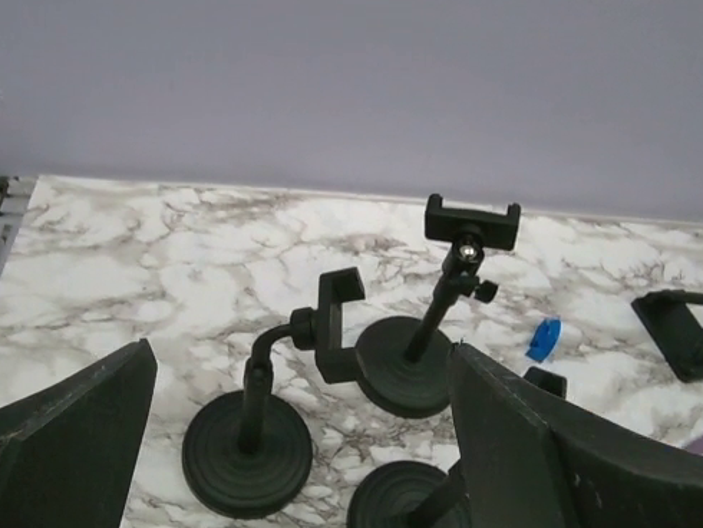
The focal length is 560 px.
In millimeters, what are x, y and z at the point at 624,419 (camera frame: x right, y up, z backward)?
(282, -161, -585)

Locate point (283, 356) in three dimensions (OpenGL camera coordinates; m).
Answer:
(-0.068, -0.092, -0.553)

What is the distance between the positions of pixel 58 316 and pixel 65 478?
19.53 inches

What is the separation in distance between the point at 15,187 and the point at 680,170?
2.761ft

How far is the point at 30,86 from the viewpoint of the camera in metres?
0.575

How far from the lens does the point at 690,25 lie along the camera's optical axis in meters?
0.604

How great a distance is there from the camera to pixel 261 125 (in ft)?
2.117

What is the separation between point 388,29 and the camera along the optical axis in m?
0.575

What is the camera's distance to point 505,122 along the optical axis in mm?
677

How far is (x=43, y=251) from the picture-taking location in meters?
0.577

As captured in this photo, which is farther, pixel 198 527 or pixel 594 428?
pixel 198 527

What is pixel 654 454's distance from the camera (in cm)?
7.7

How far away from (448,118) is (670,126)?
11.01 inches

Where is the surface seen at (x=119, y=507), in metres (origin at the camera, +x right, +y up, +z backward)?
(-0.052, -0.055, -0.121)

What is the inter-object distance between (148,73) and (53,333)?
0.922 feet

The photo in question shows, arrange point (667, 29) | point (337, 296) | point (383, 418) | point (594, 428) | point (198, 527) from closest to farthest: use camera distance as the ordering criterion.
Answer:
1. point (594, 428)
2. point (337, 296)
3. point (198, 527)
4. point (383, 418)
5. point (667, 29)

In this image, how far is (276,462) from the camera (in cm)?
46.5

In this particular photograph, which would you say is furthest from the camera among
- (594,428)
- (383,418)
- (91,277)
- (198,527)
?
(91,277)

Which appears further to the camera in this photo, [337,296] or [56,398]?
[337,296]

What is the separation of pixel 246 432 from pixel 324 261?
251mm

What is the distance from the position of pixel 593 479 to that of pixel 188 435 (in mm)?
446

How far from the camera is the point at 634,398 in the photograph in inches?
23.85

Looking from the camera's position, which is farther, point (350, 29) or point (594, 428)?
point (350, 29)
